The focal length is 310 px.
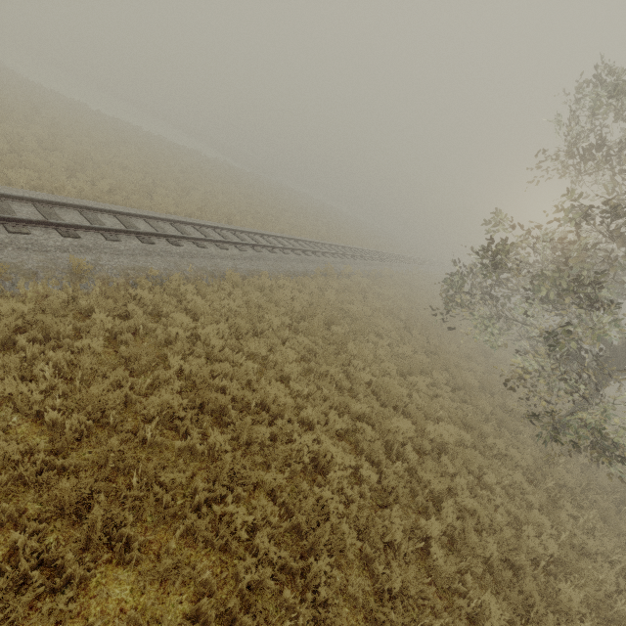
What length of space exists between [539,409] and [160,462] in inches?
620

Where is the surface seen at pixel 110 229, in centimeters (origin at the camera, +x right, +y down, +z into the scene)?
(-622, -256, 959)

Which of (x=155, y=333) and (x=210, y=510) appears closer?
(x=210, y=510)

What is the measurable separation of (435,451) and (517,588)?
3122 mm

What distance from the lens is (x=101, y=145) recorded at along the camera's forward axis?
20.1 metres

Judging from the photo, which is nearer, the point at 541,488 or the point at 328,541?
the point at 328,541

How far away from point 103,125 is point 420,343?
2959cm

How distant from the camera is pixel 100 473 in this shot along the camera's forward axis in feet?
15.4

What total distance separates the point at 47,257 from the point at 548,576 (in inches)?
531

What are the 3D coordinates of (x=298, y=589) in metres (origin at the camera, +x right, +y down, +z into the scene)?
(-0.20, 3.99, 4.52)

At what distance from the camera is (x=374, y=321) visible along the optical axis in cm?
1453

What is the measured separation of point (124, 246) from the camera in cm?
952

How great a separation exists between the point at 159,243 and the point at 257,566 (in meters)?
9.81

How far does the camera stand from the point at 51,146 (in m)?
15.1

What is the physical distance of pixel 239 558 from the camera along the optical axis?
456 centimetres

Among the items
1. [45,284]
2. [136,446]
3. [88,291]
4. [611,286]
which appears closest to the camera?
[136,446]

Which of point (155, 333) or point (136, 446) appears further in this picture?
point (155, 333)

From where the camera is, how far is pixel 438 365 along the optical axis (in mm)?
12883

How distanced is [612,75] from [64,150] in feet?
71.9

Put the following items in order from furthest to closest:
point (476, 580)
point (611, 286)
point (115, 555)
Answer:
point (611, 286)
point (476, 580)
point (115, 555)

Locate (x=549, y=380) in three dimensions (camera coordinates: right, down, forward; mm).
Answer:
(7170, 2034, 9500)

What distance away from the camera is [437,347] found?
1522cm

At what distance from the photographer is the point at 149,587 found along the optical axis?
3.88m
